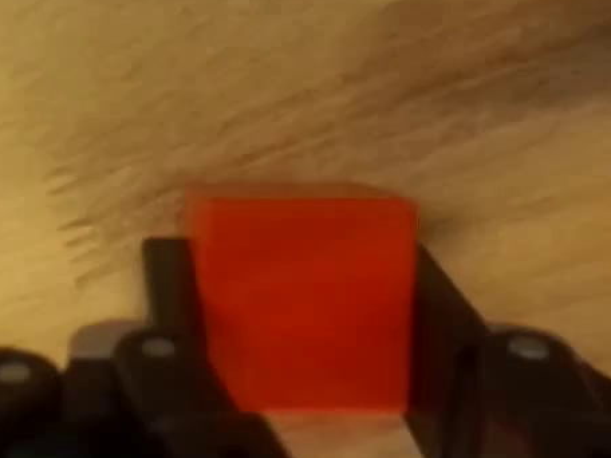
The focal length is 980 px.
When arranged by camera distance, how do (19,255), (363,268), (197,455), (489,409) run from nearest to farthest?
(197,455) → (489,409) → (363,268) → (19,255)

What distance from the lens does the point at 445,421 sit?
149 mm

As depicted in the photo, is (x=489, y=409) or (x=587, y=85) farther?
(x=587, y=85)

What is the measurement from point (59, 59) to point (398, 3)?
0.060m

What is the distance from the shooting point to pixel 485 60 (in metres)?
0.179

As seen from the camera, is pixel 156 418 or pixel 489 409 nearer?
pixel 156 418

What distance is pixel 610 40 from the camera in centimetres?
18.1

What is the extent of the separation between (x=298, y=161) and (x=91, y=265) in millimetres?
41

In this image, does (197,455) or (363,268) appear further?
(363,268)

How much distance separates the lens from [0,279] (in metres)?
0.172

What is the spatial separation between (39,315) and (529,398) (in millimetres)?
90

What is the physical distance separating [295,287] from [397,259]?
1.6cm

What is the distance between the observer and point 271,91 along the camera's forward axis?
17.4 centimetres

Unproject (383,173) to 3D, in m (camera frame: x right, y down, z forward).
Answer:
(0.013, -0.010, 0.179)

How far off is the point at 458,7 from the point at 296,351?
0.222ft

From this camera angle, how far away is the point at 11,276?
0.173 metres

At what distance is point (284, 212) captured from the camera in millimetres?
150

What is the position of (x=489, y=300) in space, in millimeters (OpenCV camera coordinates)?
(32, 13, 185)

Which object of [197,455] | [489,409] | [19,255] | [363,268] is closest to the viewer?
[197,455]

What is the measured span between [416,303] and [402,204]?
0.62 inches

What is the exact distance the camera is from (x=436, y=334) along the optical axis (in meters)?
0.151

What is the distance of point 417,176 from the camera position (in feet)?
0.591

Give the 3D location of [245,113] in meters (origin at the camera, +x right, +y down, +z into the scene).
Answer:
(-0.011, -0.020, 0.174)
